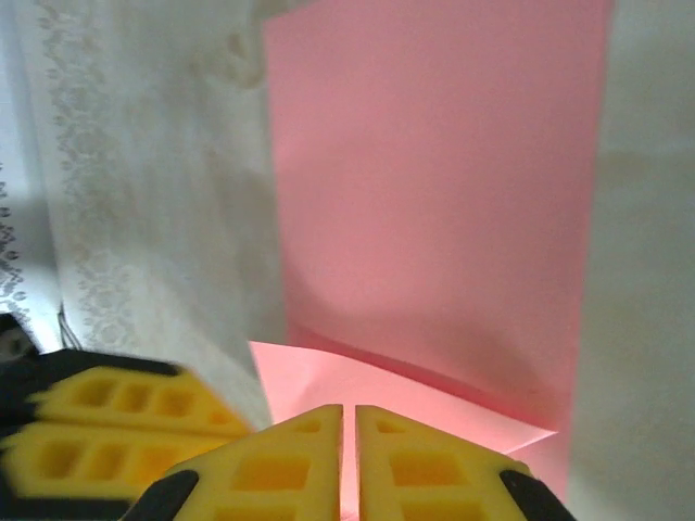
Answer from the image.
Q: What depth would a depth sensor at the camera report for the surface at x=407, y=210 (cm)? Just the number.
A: 11.0
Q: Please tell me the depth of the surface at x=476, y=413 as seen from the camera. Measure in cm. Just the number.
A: 10.4
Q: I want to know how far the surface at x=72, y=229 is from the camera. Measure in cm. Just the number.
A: 58.3
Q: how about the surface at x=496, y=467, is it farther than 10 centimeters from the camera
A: No
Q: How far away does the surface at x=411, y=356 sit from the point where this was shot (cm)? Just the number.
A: 11.8
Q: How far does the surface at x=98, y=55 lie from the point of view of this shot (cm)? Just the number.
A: 28.2
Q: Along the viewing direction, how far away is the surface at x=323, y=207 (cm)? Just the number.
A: 13.5
